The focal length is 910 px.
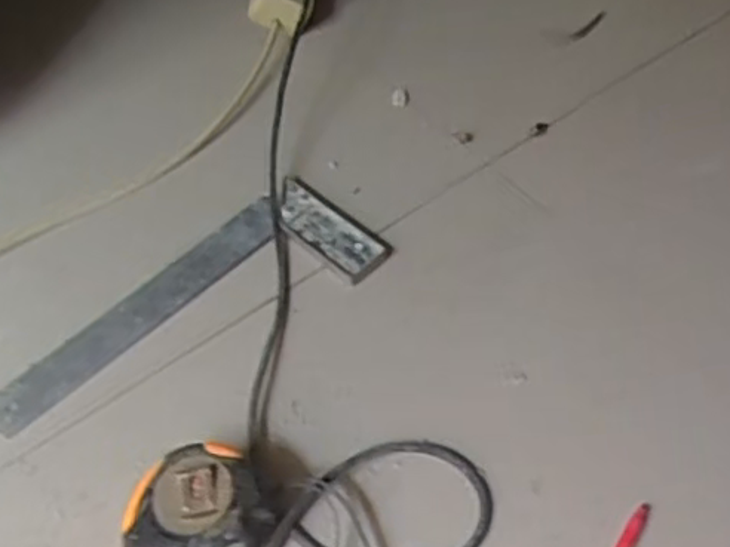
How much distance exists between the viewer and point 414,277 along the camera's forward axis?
2.348 ft

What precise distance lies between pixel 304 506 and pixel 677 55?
1.785ft

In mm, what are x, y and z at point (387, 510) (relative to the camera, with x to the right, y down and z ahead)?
(15, 154, 604)

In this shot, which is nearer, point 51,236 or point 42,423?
point 42,423

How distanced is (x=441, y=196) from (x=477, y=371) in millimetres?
171

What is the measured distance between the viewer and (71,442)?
65.1 centimetres

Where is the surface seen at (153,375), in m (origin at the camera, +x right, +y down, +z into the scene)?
(-0.155, 0.075, 0.670)

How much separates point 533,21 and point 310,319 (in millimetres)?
417

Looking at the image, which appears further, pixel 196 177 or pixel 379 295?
pixel 196 177

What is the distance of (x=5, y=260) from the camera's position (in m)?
0.74

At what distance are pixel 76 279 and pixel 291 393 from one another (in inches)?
9.52

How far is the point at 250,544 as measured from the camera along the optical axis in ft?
1.85

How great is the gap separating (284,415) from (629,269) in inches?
11.69

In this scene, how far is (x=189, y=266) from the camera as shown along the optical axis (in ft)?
2.39

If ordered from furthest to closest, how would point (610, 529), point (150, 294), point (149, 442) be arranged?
1. point (150, 294)
2. point (149, 442)
3. point (610, 529)

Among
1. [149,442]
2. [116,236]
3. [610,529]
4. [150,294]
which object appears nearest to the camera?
[610,529]

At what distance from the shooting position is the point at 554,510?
59.2 cm

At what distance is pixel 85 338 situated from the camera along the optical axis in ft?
2.27

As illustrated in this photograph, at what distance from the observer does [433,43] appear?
99.2 centimetres

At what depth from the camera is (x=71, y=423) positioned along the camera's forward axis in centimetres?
65.9

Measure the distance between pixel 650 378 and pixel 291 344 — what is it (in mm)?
257

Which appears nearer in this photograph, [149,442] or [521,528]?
[521,528]

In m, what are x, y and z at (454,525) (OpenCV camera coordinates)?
(0.057, 0.160, 0.591)
